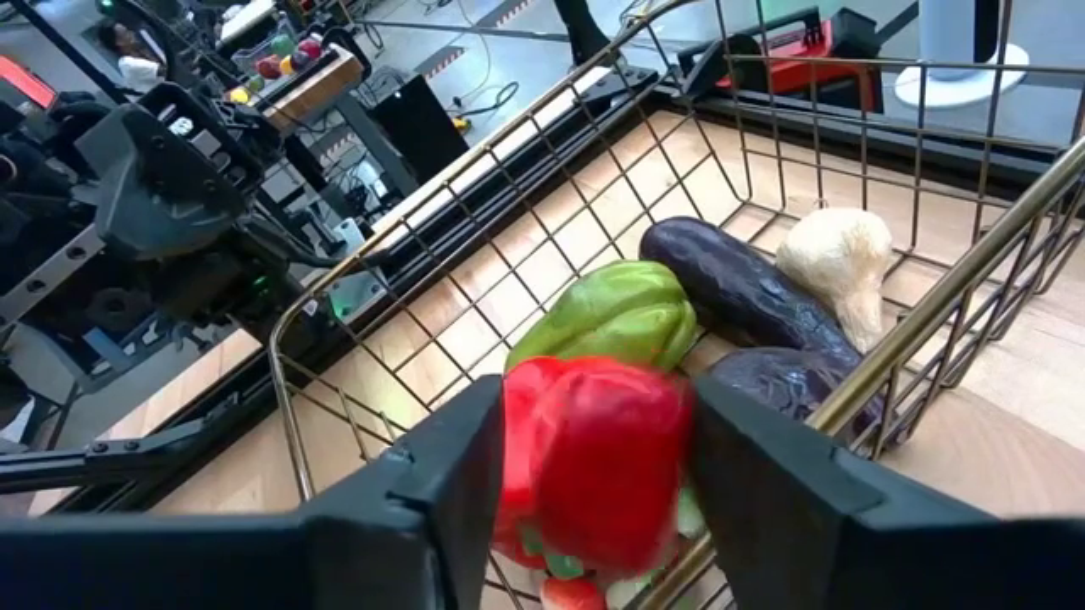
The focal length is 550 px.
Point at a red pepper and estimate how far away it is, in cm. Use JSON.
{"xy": [597, 412], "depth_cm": 9.4}
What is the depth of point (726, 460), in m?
0.088
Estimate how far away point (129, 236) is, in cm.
18.7
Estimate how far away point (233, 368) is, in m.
0.497
